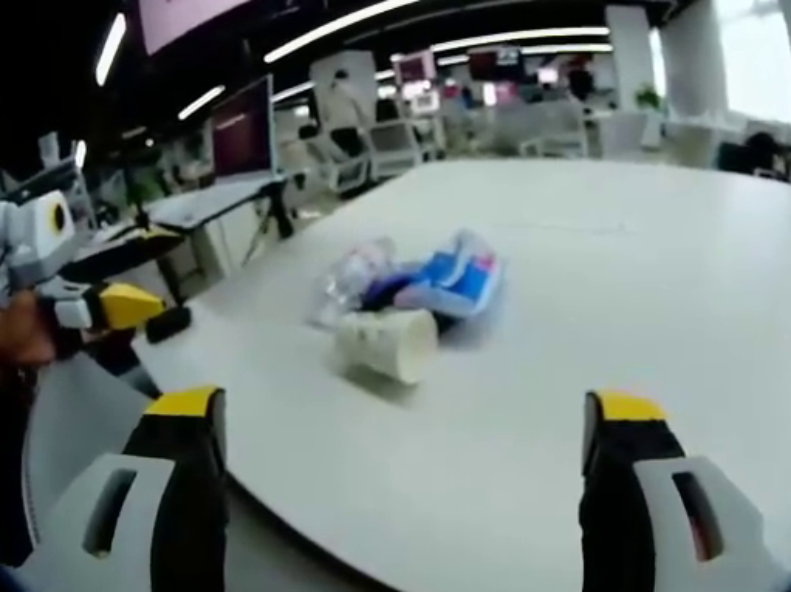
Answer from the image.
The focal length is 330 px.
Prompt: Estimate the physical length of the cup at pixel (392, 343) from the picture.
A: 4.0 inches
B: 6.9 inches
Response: A

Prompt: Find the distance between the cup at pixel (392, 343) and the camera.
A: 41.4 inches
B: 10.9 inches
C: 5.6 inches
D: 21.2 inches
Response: B

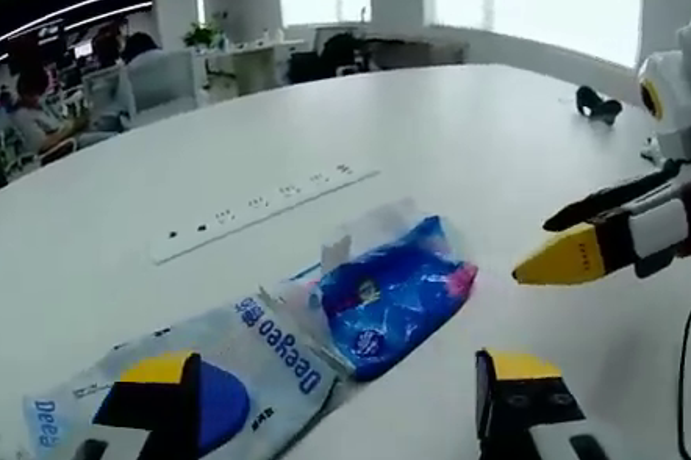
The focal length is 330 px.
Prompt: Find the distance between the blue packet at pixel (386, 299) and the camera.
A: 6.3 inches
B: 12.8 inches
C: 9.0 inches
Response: C

